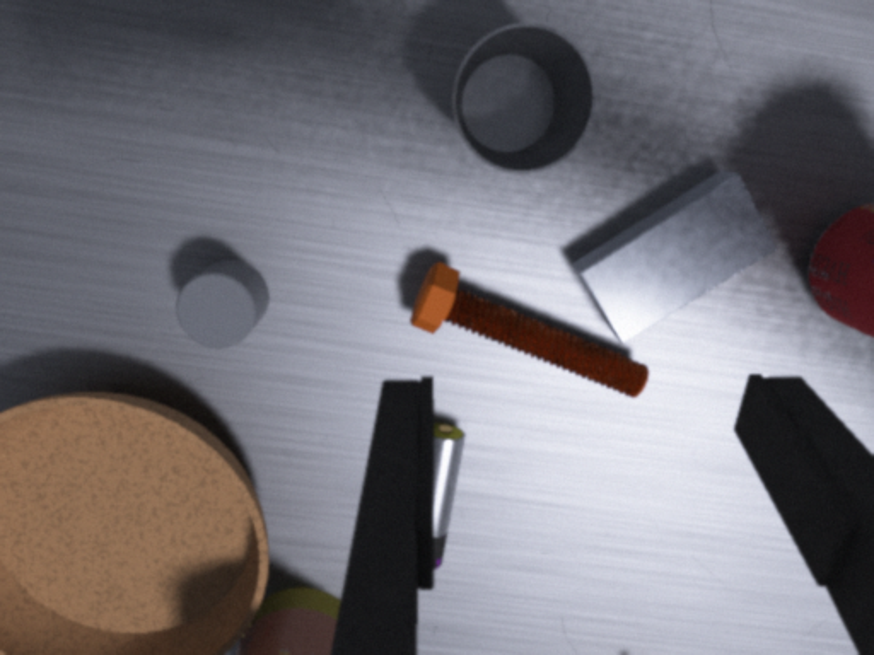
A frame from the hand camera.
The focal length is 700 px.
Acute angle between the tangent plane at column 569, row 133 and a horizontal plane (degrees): 85 deg
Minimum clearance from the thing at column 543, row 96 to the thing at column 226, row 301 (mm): 99 mm
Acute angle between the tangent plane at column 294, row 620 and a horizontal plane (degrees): 90 deg
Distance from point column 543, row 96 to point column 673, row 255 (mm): 80 mm
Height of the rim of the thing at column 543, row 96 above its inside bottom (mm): 43 mm
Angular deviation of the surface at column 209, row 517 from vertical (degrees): 90 deg
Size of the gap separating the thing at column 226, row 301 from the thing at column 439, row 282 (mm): 60 mm
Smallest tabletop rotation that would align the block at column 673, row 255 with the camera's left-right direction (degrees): 33 deg
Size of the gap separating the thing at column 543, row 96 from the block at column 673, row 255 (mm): 48 mm
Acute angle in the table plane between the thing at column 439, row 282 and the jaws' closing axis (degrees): 24 deg
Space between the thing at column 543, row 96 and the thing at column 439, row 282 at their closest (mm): 46 mm
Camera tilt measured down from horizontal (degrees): 74 deg
